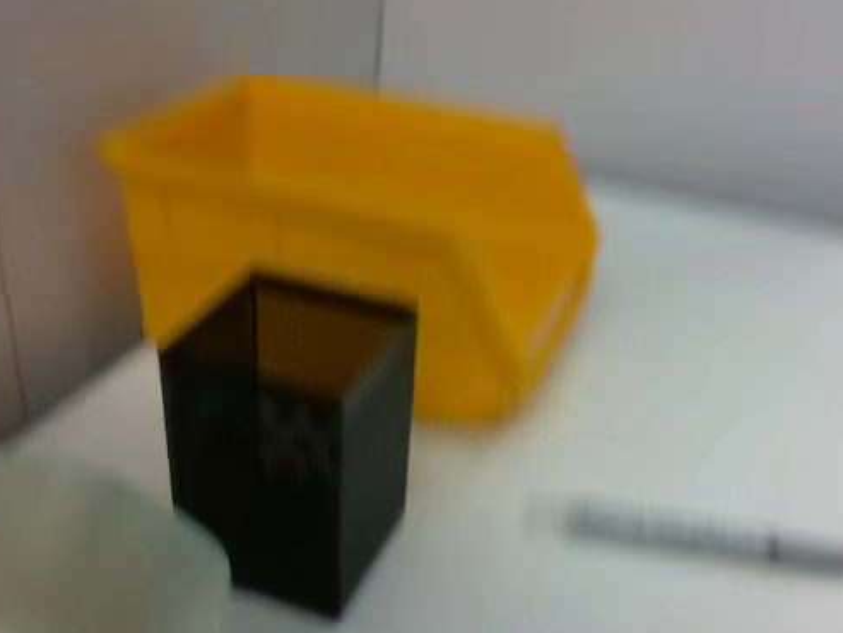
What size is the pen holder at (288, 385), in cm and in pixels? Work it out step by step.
Actual size ≈ 12.1 cm
Edge pixels: (268, 594), (294, 283)
Size in pixels = √((294 - 268)² + (594 - 283)²) = 312 px
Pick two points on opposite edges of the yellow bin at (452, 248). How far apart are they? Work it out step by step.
Actual size ≈ 23.9 cm
Edge pixels: (126, 206), (586, 290)
Size in pixels = √((586 - 126)² + (290 - 206)²) = 468 px
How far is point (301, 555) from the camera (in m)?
0.38
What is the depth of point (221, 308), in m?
0.39
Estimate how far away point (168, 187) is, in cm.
48.3
